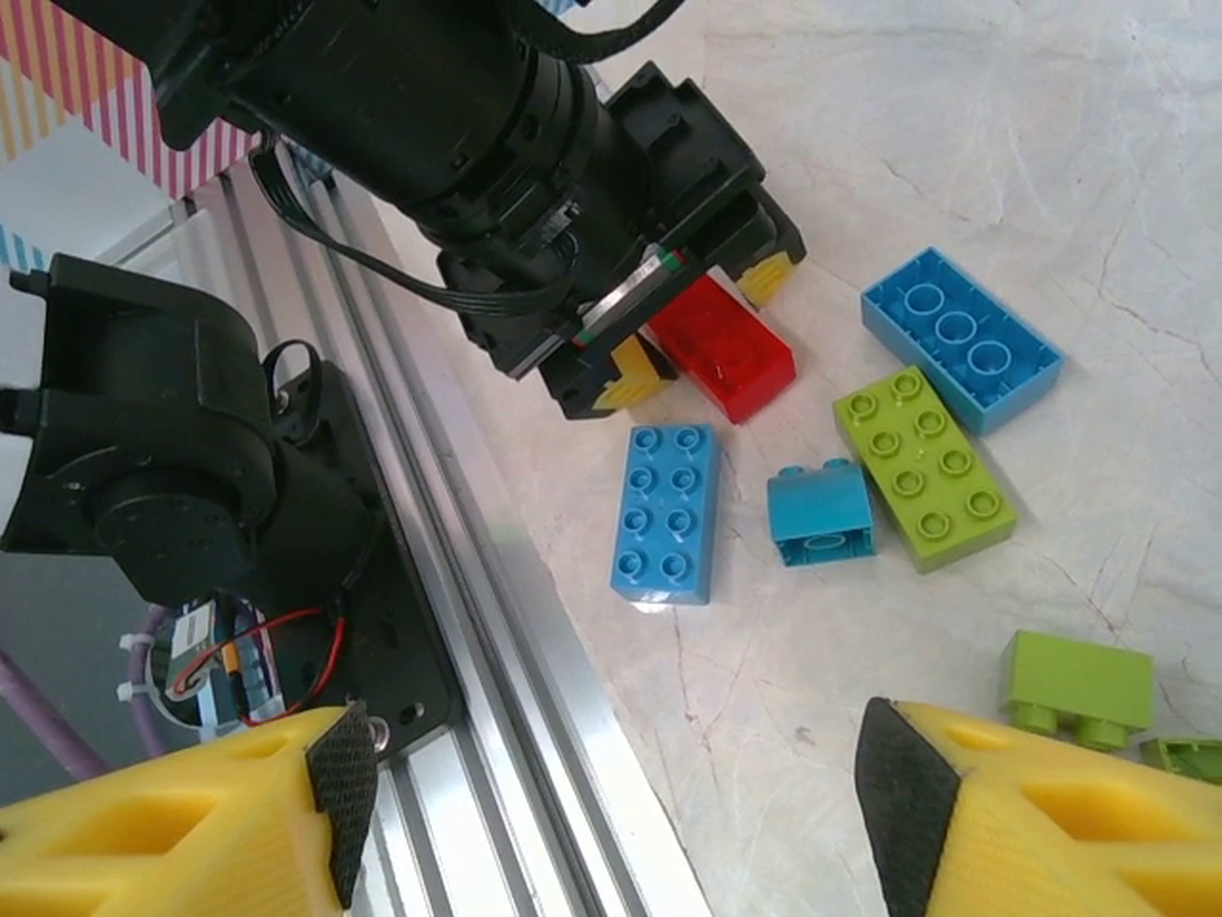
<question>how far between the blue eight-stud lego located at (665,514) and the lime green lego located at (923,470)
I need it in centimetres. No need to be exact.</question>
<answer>Approx. 9 cm.</answer>
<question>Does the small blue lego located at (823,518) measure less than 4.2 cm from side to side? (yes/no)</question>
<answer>Yes.</answer>
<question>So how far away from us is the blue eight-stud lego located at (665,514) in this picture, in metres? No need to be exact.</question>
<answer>Approx. 0.27 m.</answer>
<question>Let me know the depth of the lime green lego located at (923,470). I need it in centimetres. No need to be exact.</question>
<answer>Approx. 24 cm.</answer>
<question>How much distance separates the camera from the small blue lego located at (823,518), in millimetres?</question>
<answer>Approx. 238 mm.</answer>
